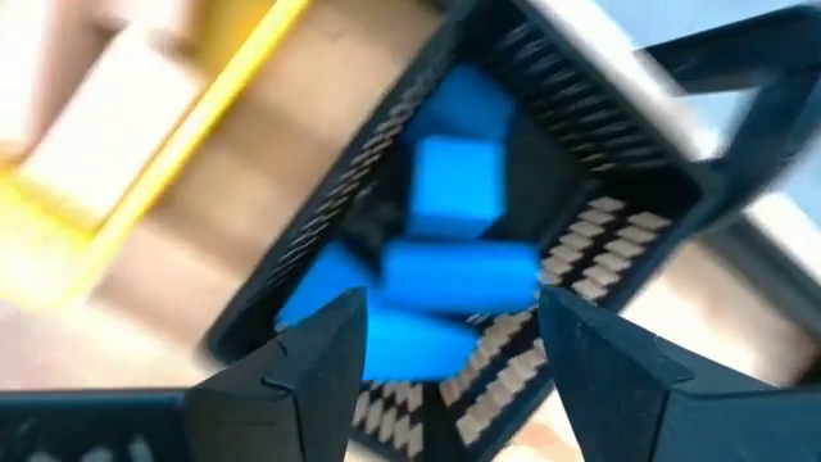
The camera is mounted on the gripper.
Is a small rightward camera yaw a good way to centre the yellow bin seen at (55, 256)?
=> no
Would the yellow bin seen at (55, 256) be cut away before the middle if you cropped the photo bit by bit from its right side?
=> no
